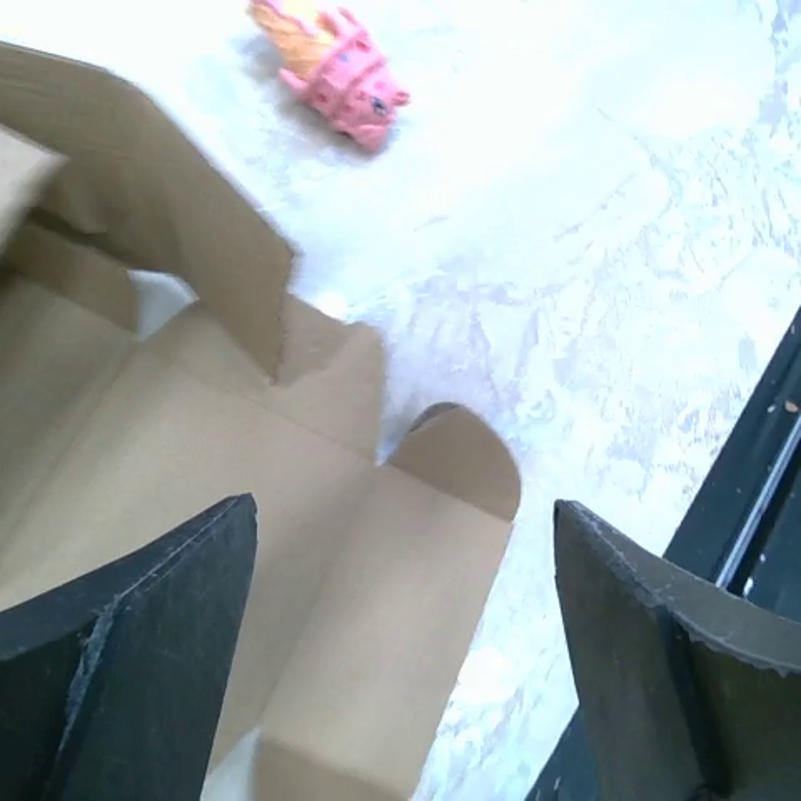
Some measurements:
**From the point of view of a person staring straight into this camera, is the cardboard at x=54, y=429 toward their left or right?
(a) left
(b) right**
(b)

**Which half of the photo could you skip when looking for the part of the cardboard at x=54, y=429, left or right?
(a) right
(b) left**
(a)

